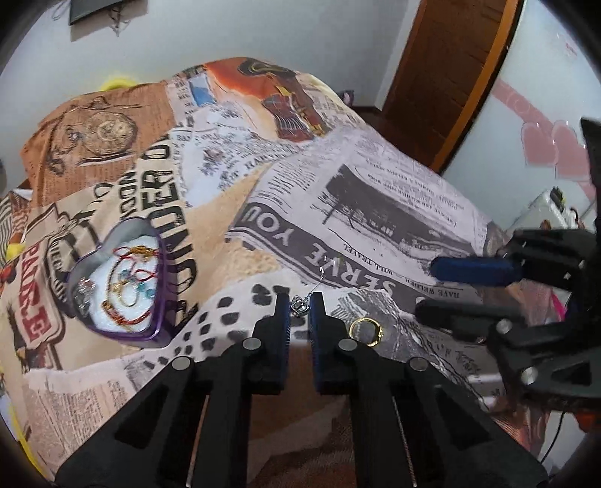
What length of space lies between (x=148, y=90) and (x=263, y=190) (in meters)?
0.576

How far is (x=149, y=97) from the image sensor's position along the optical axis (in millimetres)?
404

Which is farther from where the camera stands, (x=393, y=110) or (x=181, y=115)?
(x=393, y=110)

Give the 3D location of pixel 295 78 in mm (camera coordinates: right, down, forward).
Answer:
(-16, -414, 480)

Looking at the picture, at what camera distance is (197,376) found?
63 mm

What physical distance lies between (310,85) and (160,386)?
2.024 ft

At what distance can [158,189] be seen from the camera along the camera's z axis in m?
0.205

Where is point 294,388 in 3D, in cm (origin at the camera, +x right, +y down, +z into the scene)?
(-0.4, 7.3, 9.9)

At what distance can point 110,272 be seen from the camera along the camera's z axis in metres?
0.133

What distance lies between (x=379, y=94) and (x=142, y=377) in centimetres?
234.2

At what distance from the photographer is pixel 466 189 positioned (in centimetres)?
92.9

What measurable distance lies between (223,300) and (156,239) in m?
0.079

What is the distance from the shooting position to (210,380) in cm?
6.2

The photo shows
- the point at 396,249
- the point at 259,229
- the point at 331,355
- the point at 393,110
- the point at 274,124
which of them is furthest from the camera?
the point at 393,110

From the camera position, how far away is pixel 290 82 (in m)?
0.468

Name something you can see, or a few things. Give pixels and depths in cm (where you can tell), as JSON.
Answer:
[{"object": "small silver crown pendant", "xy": [299, 306], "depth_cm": 12.5}, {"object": "newsprint-patterned bedspread", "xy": [376, 195], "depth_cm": 22.8}, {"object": "gold ring", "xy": [366, 331]}, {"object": "heart-shaped purple tin", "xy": [160, 297], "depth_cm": 12.7}]

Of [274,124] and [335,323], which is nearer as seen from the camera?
[335,323]

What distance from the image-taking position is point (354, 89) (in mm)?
1584
